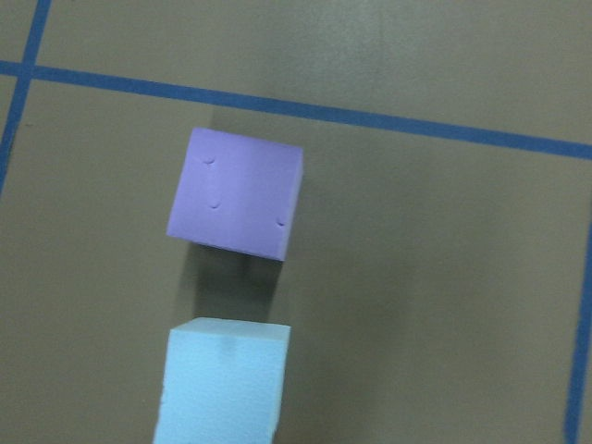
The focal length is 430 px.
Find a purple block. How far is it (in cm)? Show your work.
Position in the image: (239, 184)
Endpoints: (180, 181), (295, 205)
Apparent span = √((295 − 180)² + (205 − 181)²) = 117 px
True span ≈ 7.6 cm
Distance from the camera = focal length × true span / apparent span = 430 × 7.6 / 117 = 27.9 cm
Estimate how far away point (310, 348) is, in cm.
34.4
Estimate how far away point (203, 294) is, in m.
0.348
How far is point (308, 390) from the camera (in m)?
0.342
